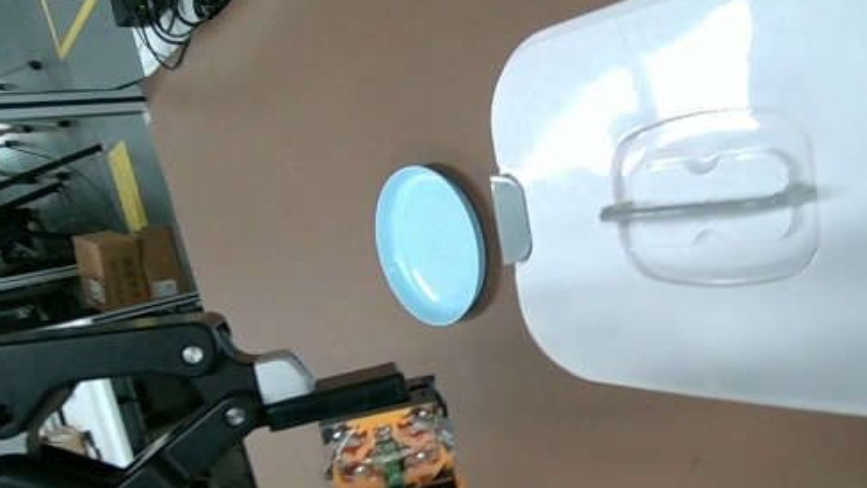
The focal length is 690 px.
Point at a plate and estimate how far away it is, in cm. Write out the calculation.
Pixel: (428, 227)
Endpoints: (410, 166), (449, 323)
Span in the image = √((449 - 410)² + (323 - 166)²) = 162 px
Real span ≈ 18.4 cm
Depth = focal length × real span / span in the image = 690 × 18.4 / 162 = 78.4 cm
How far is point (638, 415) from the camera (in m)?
0.651
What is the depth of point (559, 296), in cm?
48.6
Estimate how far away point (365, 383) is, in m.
0.201
